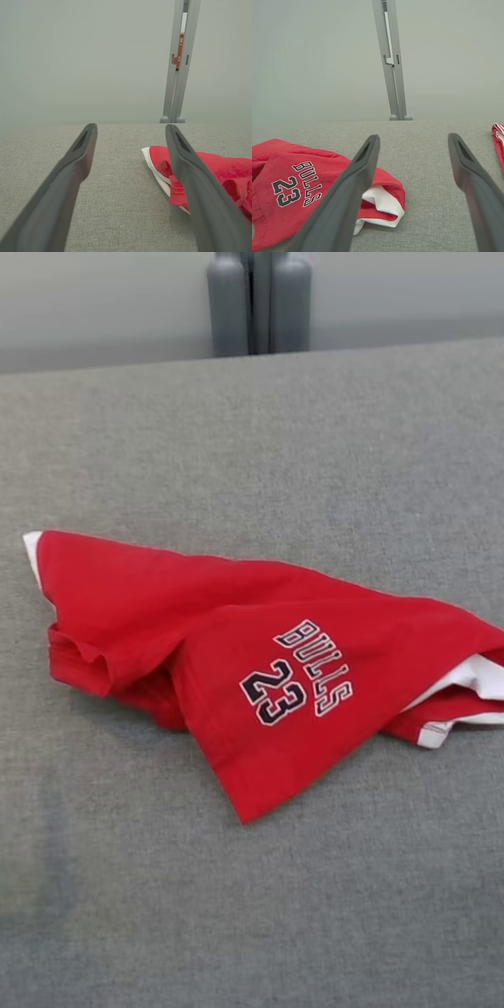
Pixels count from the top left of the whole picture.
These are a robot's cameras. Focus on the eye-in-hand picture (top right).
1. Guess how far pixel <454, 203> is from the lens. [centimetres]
Approximately 23.1 centimetres.
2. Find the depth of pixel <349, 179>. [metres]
Approximately 0.080 metres.
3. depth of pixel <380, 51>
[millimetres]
684 millimetres.
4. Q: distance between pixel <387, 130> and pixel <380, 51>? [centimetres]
Close to 39.0 centimetres.
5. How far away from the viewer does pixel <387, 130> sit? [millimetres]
442 millimetres or so.
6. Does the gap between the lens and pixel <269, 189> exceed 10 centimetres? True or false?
True
